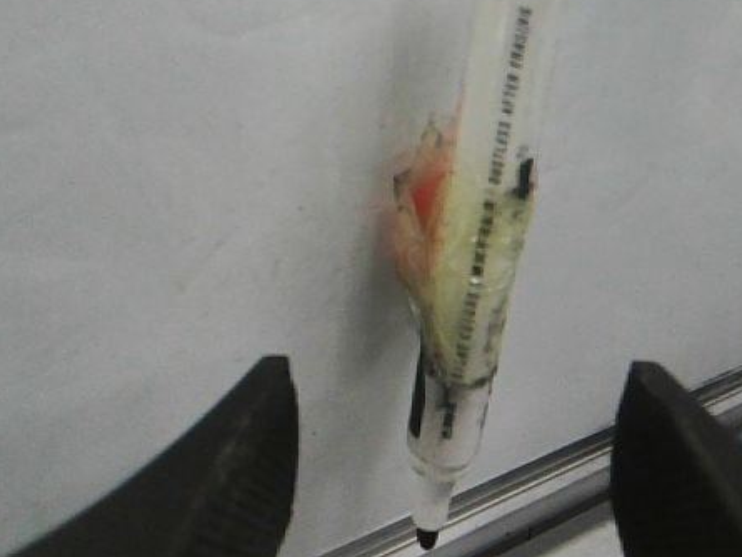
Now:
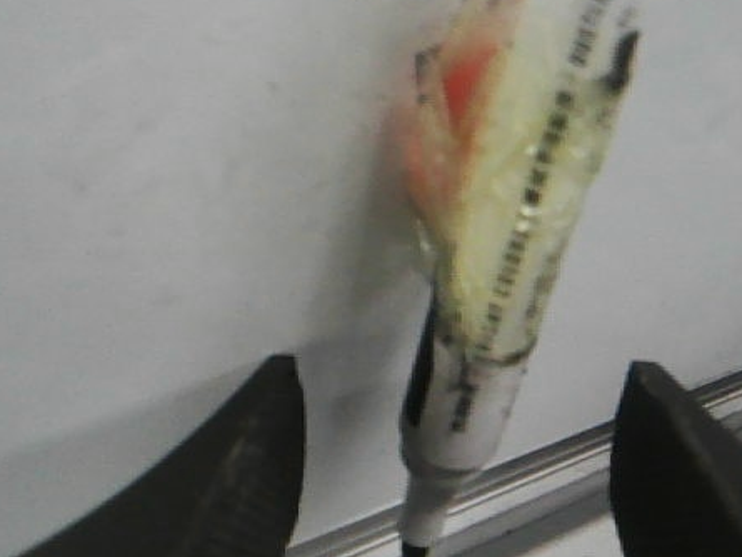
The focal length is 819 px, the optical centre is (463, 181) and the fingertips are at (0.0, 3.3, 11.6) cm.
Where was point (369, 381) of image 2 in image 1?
[385, 411]
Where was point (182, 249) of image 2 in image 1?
[245, 321]
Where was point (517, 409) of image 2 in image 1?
[489, 420]
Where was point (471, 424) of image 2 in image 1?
[455, 432]
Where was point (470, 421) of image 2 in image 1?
[454, 430]
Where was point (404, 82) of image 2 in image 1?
[388, 195]
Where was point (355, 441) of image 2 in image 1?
[380, 460]
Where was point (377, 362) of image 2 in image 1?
[390, 396]
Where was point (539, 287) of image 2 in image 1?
[491, 331]
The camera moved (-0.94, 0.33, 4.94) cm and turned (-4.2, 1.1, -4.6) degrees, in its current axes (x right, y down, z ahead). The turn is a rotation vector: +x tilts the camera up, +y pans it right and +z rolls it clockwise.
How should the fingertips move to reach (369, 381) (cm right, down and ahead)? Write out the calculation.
Match in image 1: (385, 411)
Lens distortion: small
Without the rotation = (385, 411) rotated by (4.2, -1.1, 4.6) degrees = (355, 340)
Shift in y = 340 - 381 = -41 px
Pixels from centre = 340 - 181 = 159 px
Depth = (focal length * move down - pixels from centre * move ahead) / shift = (819 * 0.33 - 159 * 4.94) / (-41) = (270.27 - 785.46) / (-41) = -515.19 / (-41) = 12.6 cm
Right of the camera = (x - centre x) * depth / focal length = (369 - 463) * 12.6 / 819 = -1.4 cm
Down from the camera = (y - centre y) * depth / focal length = (381 - 181) * 12.6 / 819 = 3.1 cm
Offset = (right, down, depth) - fingertips = (-1.4, 3.1, 12.6) - (0.0, 3.3, 11.6) = (-1.4, -0.2, 1.0) cm
Would the fingertips close on that exact spot? maybe
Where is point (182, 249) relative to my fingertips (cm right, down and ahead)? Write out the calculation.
Match in image 1: (245, 321)
Lens distortion: small
Without the rotation = (245, 321) rotated by (4.2, -1.1, 4.6) degrees = (222, 242)
Shift in x = 222 - 182 = 40 px
Pixels from centre = 222 - 463 = -241 px
Depth = (focal length * move right - pixels from centre * move ahead) / shift = (819 * (-0.94) - (-241) * 4.94) / 40 = (-769.86 - (-1190.54)) / 40 = 420.68 / 40 = 10.5 cm
Right of the camera = (x - centre x) * depth / focal length = (182 - 463) * 10.5 / 819 = -3.6 cm
Down from the camera = (y - centre y) * depth / focal length = (249 - 181) * 10.5 / 819 = 0.9 cm
Offset = (right, down, depth) - fingertips = (-3.6, 0.9, 10.5) - (0.0, 3.3, 11.6) = (-3.6, -2.4, -1.1) cm
Would the fingertips close on that exact spot? no
